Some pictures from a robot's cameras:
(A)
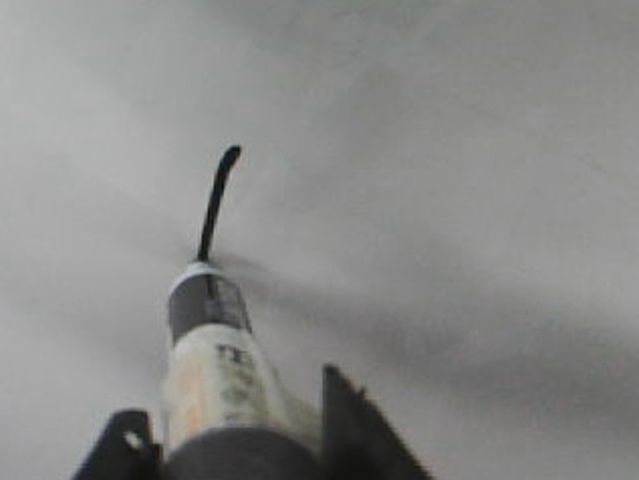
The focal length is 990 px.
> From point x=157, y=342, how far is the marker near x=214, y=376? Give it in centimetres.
Approx. 12.8 centimeters
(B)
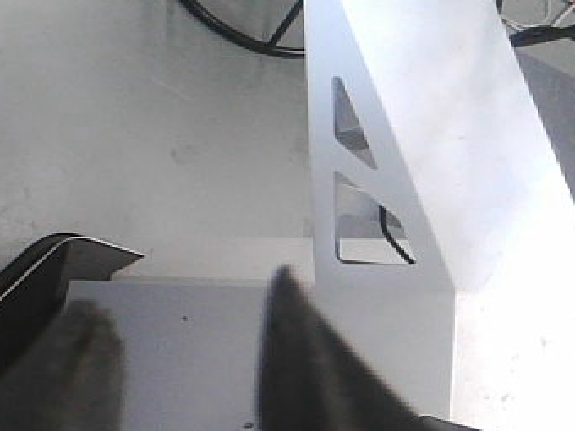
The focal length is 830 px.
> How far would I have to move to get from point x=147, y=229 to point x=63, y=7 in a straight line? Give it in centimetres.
Approx. 34.3 centimeters
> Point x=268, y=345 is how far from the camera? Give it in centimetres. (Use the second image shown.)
Approx. 11.8 centimeters
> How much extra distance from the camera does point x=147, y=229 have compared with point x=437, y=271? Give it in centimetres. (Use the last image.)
Approx. 64.1 centimeters
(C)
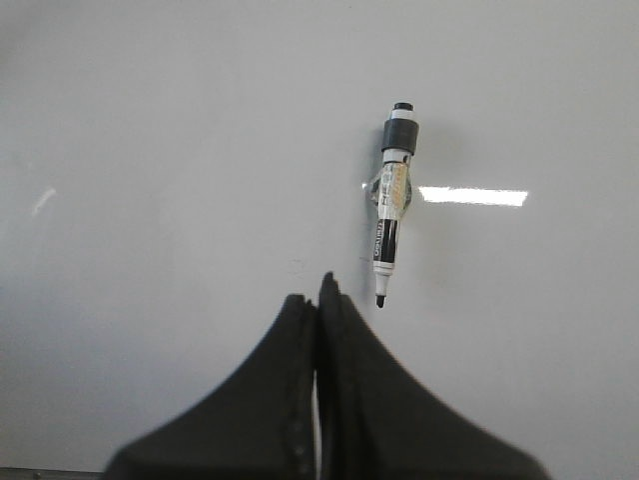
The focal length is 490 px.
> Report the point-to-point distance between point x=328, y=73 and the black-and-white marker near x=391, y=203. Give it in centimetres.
Approx. 10.9 centimeters
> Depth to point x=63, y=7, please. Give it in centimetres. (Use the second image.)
Approx. 115.2 centimeters
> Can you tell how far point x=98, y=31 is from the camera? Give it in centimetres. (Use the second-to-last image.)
Approx. 117.4 centimeters
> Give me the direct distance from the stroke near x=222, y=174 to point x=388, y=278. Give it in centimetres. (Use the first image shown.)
Approx. 3.9 centimeters
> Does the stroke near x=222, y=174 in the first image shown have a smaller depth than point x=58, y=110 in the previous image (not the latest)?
Yes
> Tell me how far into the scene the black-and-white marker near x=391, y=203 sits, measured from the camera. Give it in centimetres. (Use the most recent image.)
Approx. 32.7 centimeters
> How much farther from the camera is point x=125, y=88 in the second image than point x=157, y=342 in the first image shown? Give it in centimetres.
92.9 centimeters
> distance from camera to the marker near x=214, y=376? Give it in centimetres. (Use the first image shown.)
Approx. 12.1 centimeters
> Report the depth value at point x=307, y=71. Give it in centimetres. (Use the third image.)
Approx. 35.8 centimeters
